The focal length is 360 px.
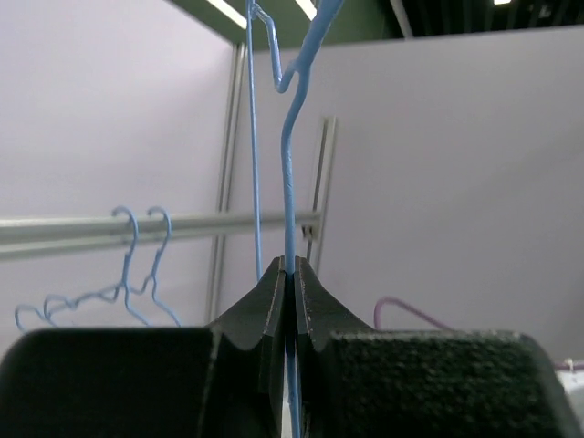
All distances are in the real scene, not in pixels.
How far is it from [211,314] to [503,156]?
33.87 inches

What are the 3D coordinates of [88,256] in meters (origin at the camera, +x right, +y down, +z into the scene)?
(-0.405, 0.063, 0.701)

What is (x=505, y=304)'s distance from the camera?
0.71 meters

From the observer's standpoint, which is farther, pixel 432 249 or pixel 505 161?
pixel 432 249

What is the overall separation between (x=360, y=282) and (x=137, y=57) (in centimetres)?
69.4

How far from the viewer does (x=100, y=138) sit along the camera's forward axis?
691 millimetres

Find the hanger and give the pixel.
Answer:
[289,182]

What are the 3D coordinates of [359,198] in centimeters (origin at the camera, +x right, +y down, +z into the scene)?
(15.3, -6.2, 84.2)

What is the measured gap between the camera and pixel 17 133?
22.32 inches

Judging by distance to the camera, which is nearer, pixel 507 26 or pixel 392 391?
pixel 392 391

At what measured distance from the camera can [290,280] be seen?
0.12 m

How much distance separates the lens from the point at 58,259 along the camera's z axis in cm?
64.8

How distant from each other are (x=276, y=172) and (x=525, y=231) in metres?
0.58

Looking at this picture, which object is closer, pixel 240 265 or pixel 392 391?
pixel 392 391

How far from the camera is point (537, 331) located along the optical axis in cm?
68.9

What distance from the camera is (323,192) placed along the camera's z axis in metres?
0.84

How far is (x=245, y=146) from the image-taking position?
101.7 centimetres

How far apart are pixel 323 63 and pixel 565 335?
30.39 inches
